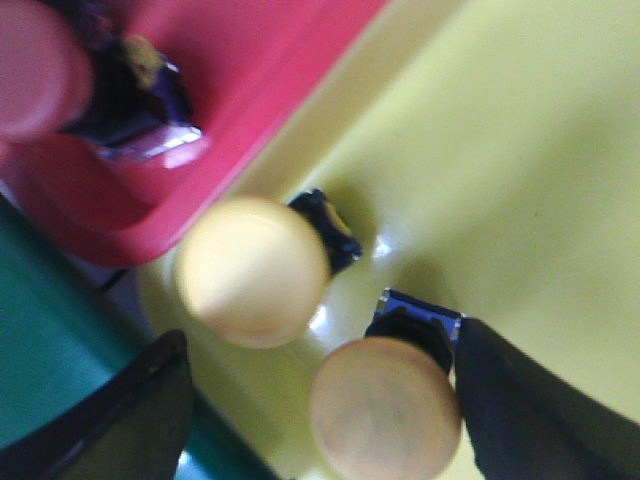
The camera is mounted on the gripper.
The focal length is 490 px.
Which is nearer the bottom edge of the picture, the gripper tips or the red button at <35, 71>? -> The gripper tips are nearer the bottom of the picture than the red button at <35, 71>.
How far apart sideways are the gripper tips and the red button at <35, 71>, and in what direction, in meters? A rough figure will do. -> Relative to the jaws, the side-to-side position of the red button at <35, 71> is 0.08m to the left.
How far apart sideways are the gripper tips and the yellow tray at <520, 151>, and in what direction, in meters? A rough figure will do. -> Relative to the jaws, the side-to-side position of the yellow tray at <520, 151> is 0.07m to the right.
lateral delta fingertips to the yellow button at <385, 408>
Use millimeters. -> The left/right displacement of the yellow button at <385, 408> relative to the tool tip is 13mm to the right.
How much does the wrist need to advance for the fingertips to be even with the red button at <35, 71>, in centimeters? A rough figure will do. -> Depth-wise, along the approach, the red button at <35, 71> lies in front of the fingers by 4cm.
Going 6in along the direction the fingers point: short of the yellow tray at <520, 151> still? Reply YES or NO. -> NO.
